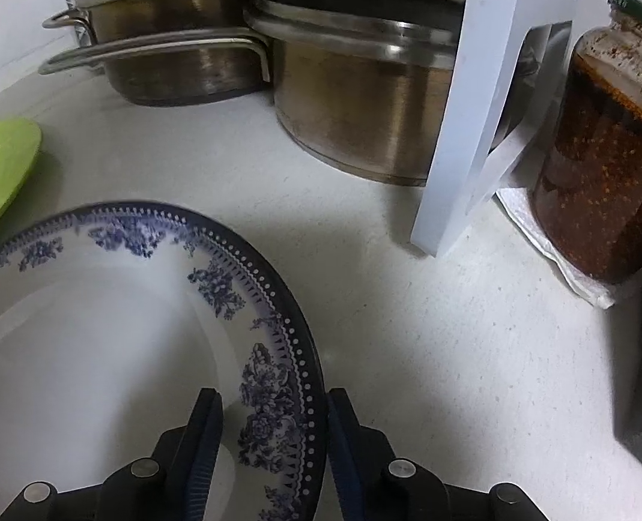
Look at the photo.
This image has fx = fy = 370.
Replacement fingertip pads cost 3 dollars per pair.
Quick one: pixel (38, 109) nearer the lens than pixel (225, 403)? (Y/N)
N
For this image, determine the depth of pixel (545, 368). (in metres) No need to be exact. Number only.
0.13
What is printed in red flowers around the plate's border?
The flowers are blue, not red.
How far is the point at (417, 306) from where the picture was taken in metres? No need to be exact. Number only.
0.14
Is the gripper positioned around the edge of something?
Yes, its two fingers are on either side of a rim.
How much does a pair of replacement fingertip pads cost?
A pair costs 3 dollars.
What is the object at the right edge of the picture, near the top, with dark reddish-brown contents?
It is a clear jar.
